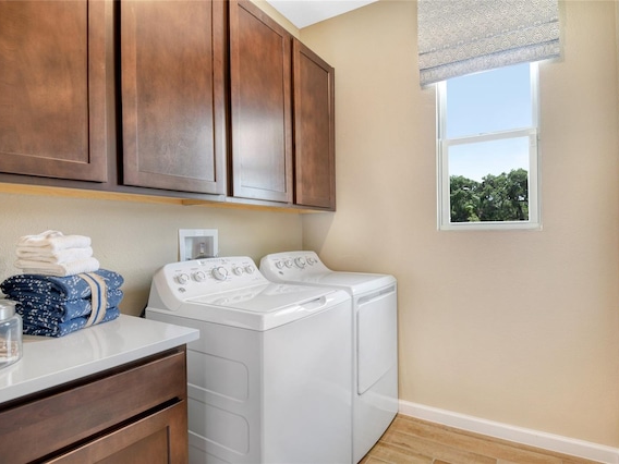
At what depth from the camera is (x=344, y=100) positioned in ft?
8.24

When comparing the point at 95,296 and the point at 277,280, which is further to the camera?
the point at 277,280

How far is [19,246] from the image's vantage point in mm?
1155

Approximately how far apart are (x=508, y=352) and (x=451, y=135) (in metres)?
1.36

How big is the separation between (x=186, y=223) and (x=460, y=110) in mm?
1796

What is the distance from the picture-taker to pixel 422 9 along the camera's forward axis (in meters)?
2.16

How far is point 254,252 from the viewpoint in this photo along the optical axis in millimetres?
2295

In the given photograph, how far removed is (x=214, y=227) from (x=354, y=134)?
119 centimetres

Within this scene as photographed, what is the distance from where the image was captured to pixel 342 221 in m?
2.53

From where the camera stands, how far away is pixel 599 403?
69.3 inches

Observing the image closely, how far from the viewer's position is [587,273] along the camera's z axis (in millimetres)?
1781

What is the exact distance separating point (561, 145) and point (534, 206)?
35cm

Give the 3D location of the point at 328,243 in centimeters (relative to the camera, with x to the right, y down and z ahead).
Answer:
(15, 9, 260)

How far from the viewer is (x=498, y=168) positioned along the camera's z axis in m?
2.06

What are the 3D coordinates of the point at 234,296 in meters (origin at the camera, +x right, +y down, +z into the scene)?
(-0.33, 0.29, 1.56)

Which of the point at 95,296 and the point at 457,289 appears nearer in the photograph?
the point at 95,296

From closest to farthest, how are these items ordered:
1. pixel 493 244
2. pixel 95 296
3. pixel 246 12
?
pixel 95 296 < pixel 246 12 < pixel 493 244

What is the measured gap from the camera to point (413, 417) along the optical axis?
2.24 metres

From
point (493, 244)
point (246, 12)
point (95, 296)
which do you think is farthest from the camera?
point (493, 244)

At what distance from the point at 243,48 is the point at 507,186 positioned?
165 cm

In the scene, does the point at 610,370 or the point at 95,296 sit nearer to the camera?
the point at 95,296

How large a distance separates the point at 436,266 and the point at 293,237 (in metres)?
1.05

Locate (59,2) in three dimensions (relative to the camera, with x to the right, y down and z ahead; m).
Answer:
(-0.73, -0.67, 1.04)
